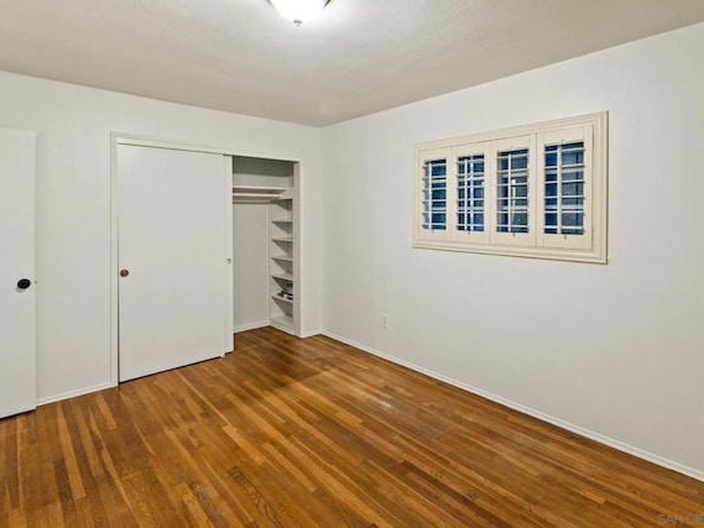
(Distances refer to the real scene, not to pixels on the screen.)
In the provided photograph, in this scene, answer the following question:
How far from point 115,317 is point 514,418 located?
335 cm

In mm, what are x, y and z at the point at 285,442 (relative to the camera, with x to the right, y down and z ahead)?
(-431, 1156, 2659)

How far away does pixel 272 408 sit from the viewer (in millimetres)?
3126

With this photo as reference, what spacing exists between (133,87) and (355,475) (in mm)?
3340

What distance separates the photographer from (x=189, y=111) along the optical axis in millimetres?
3885

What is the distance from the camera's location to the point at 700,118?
2163 millimetres

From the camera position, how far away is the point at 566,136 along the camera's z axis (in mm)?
2688

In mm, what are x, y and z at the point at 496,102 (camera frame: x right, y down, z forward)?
(1107, -1236, 3092)

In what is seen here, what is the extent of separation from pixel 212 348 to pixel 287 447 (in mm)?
1915

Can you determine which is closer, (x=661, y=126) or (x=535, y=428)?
(x=661, y=126)

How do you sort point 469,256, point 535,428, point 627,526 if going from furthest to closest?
point 469,256, point 535,428, point 627,526

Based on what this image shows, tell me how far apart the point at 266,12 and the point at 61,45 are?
1420mm

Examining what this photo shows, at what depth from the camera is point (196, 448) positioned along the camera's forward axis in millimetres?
2602

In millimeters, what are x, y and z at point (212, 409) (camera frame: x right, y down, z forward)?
(-1055, 1105, 3115)

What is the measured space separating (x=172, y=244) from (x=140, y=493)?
2.27m

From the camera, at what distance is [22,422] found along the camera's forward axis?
297 cm

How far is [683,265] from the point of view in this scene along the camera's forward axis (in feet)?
7.38

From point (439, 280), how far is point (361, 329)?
1251 millimetres

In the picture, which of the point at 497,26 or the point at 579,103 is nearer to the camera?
the point at 497,26

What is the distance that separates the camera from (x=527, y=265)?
296 cm

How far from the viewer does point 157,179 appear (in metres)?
3.76

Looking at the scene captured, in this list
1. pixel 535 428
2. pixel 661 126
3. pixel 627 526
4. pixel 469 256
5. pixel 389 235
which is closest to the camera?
pixel 627 526
